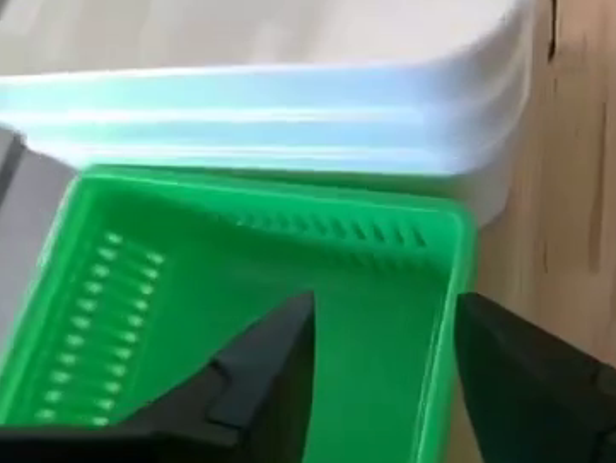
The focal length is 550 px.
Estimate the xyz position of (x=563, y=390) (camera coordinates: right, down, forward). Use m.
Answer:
(0.031, 0.019, 0.065)

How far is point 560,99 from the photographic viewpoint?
0.29 metres

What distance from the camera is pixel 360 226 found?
0.20 m

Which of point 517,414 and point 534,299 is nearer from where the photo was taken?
point 517,414

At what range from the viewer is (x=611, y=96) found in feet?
0.91

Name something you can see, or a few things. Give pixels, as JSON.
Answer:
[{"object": "green basket", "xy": [222, 304]}]

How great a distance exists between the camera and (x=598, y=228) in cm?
25.5

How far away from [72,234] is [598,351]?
228 millimetres

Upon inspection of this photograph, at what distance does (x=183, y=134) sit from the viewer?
18.3 centimetres

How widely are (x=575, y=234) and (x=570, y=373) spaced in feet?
0.69

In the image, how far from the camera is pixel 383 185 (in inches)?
7.45

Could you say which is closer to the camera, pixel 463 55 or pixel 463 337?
pixel 463 337

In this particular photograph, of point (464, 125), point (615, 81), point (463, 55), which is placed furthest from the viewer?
point (615, 81)

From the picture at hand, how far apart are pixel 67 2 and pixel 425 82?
18.0 cm

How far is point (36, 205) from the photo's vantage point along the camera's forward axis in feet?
5.60

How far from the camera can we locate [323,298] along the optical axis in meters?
0.25

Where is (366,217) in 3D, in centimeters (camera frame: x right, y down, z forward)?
(2.1, -0.5, 19.4)

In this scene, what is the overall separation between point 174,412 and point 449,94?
0.10 metres
